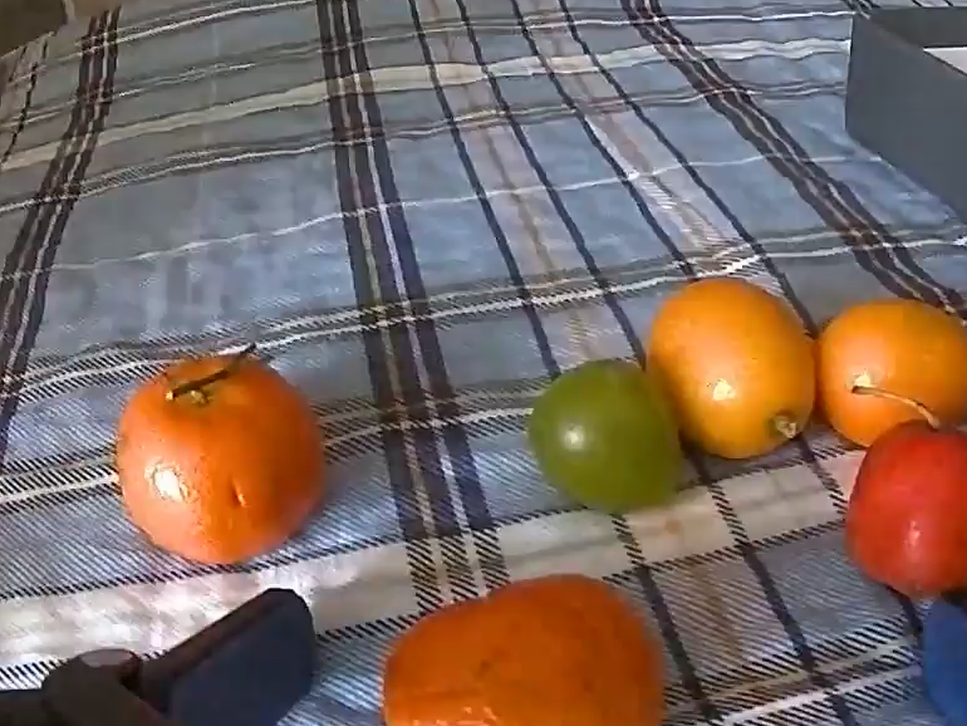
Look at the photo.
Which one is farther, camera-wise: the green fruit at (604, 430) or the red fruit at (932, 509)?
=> The green fruit
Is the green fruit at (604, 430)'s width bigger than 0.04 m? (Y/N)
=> N
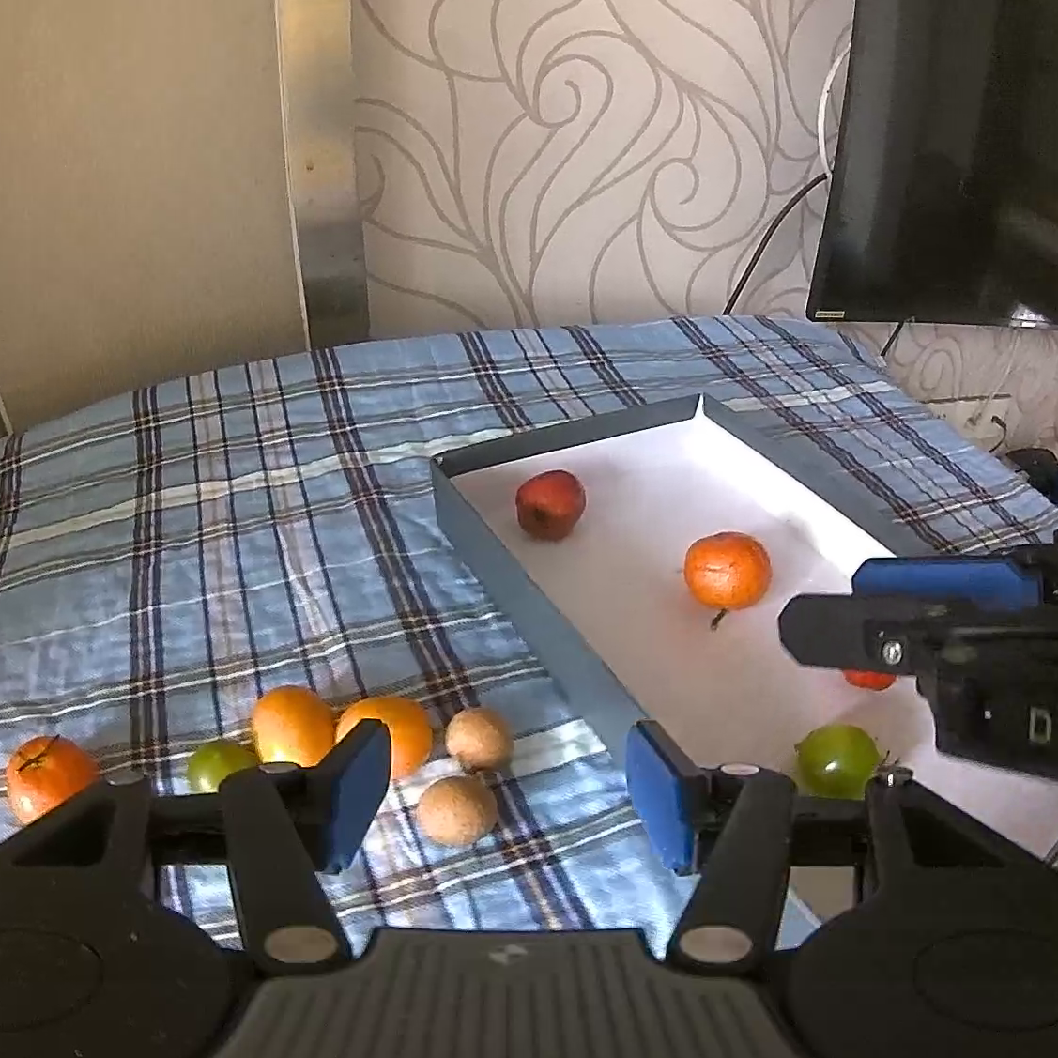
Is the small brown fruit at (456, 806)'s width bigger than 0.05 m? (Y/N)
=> N
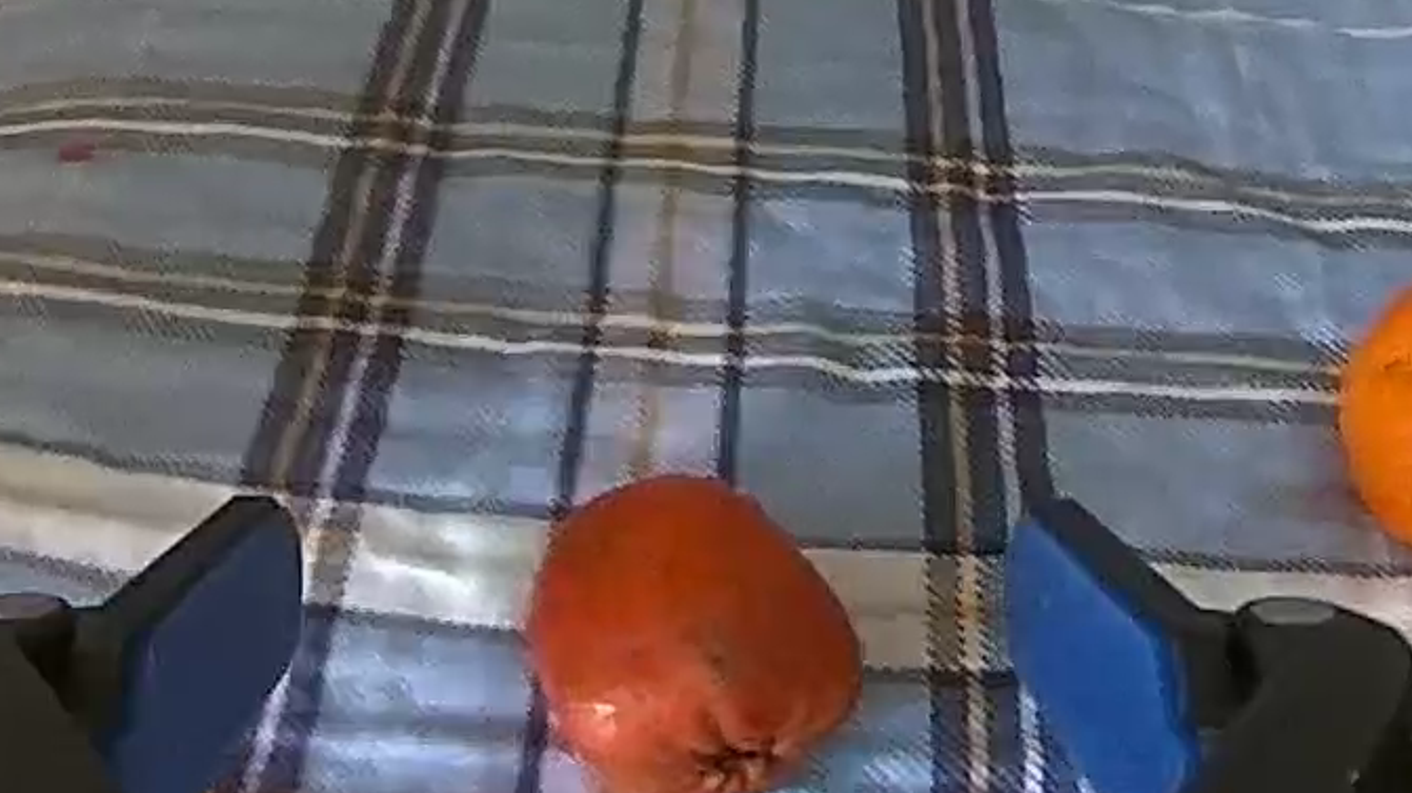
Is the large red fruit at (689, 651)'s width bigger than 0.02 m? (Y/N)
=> Y
